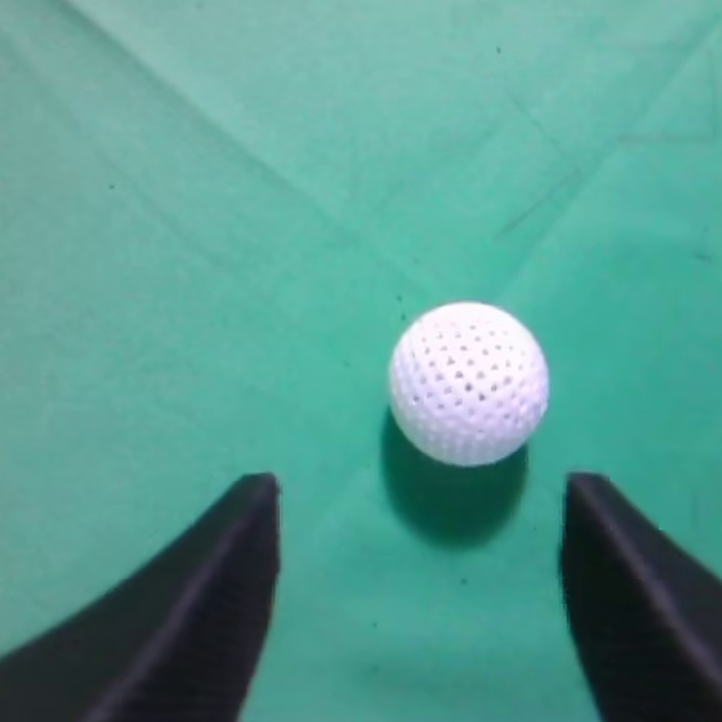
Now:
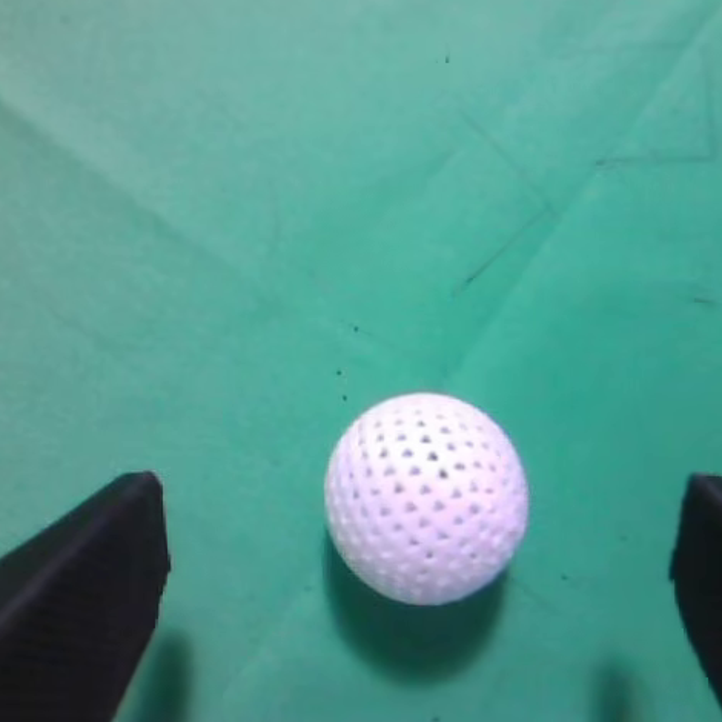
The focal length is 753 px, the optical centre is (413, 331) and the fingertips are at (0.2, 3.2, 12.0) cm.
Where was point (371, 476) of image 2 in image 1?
[421, 369]
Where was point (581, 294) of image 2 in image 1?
[601, 243]
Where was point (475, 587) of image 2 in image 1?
[506, 452]
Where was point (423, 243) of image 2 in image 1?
[472, 196]
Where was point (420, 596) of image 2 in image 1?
[461, 458]
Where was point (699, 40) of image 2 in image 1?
[707, 43]
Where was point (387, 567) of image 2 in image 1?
[435, 436]
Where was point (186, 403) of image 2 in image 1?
[278, 310]
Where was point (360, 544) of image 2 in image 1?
[413, 420]
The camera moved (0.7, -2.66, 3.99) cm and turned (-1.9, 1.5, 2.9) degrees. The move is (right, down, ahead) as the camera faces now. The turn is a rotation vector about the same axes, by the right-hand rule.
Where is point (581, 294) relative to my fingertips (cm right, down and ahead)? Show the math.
Match in image 1: (601, 243)
Lens distortion: small
With the camera's turn undone = (601, 243) rotated by (1.9, -1.5, -2.9) degrees = (576, 209)
Parallax in y = 209 - 294 = -85 px
Pixels from centre = 209 - 331 = -122 px
Depth = (focal length * move down - pixels from centre * move ahead) / parallax = (753 * (-2.66) - (-122) * 3.99) / (-85) = (-2002.98 - (-486.78)) / (-85) = -1516.2 / (-85) = 17.8 cm
Right of the camera = (x - centre x) * depth / focal length = (581 - 413) * 17.8 / 753 = 4.0 cm
Down from the camera = (y - centre y) * depth / focal length = (294 - 331) * 17.8 / 753 = -0.9 cm
From the fingertips = (right, down, depth) - fingertips = (4.0, -0.9, 17.8) - (0.2, 3.2, 12.0) = (3.8, -4.1, 5.8) cm
Is that point where the fingertips would close? no
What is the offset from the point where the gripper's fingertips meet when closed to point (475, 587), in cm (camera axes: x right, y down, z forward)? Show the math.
Match in image 1: (506, 452)
Lens distortion: small
With the camera's turn undone = (506, 452) rotated by (1.9, -1.5, -2.9) degrees = (491, 422)
Parallax in y = 422 - 587 = -165 px
Pixels from centre = 422 - 331 = 91 px
Depth = (focal length * move down - pixels from centre * move ahead) / parallax = (753 * (-2.66) - 91 * 3.99) / (-165) = (-2002.98 - 363.09) / (-165) = -2366.07 / (-165) = 14.3 cm
Right of the camera = (x - centre x) * depth / focal length = (475 - 413) * 14.3 / 753 = 1.2 cm
Down from the camera = (y - centre y) * depth / focal length = (587 - 331) * 14.3 / 753 = 4.9 cm
From the fingertips = (right, down, depth) - fingertips = (1.2, 4.9, 14.3) - (0.2, 3.2, 12.0) = (1.0, 1.7, 2.3) cm
Is that point where the fingertips would close? no
